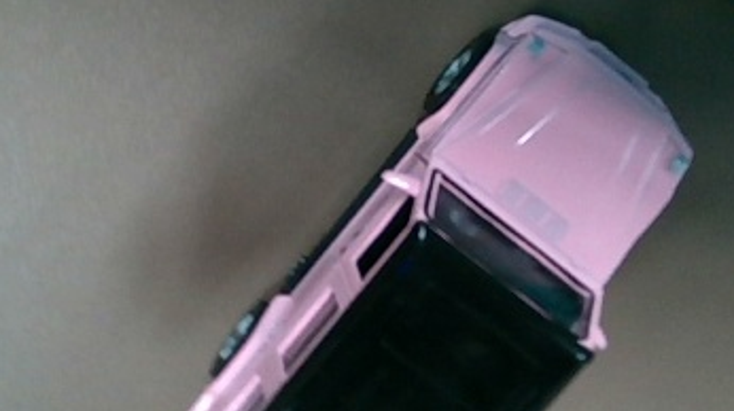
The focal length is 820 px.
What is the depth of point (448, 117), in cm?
17.4
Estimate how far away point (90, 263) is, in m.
0.203
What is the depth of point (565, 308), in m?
0.156
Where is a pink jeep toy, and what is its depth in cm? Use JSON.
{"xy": [446, 306], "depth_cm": 15.3}
